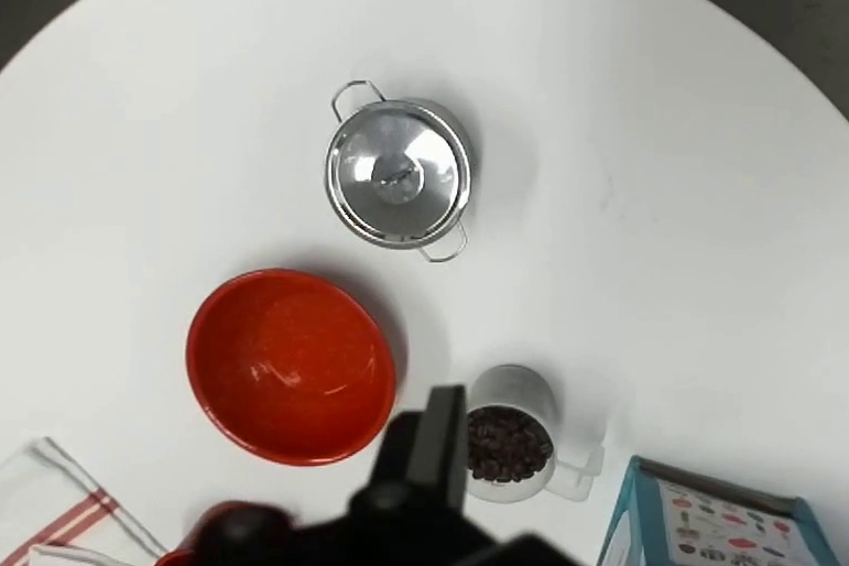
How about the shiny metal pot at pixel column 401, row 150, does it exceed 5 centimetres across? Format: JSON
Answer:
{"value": true}
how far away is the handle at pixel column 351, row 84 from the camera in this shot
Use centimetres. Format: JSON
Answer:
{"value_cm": 58.7}
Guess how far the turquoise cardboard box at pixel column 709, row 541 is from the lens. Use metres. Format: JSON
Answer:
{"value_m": 0.579}
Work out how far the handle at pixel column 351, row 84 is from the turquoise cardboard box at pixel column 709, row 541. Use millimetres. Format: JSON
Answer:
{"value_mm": 419}
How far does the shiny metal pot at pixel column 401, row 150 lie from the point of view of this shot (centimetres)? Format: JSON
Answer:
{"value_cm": 53.4}
